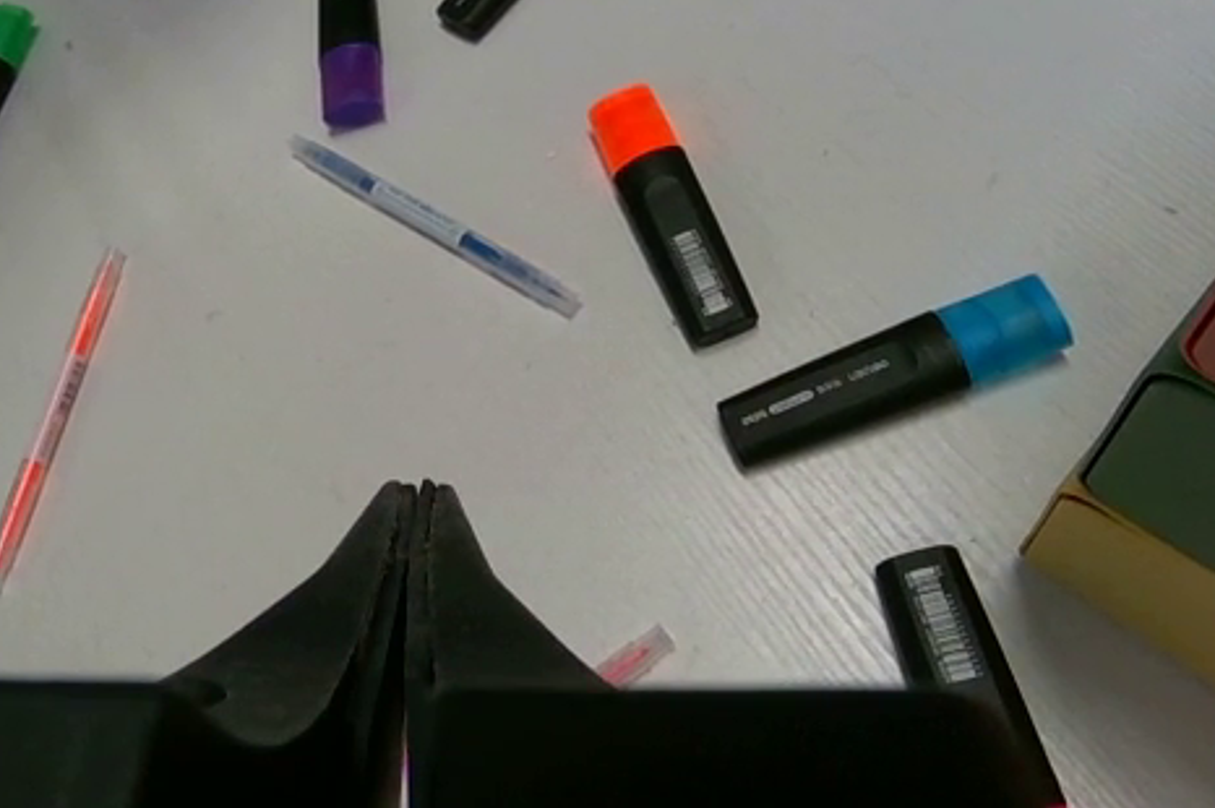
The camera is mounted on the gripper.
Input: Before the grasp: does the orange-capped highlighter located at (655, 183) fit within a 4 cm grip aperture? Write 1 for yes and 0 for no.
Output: 1
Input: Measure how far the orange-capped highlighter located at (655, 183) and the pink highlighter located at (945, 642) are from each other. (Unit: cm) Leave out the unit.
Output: 17.8
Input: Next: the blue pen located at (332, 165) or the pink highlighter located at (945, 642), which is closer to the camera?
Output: pink highlighter
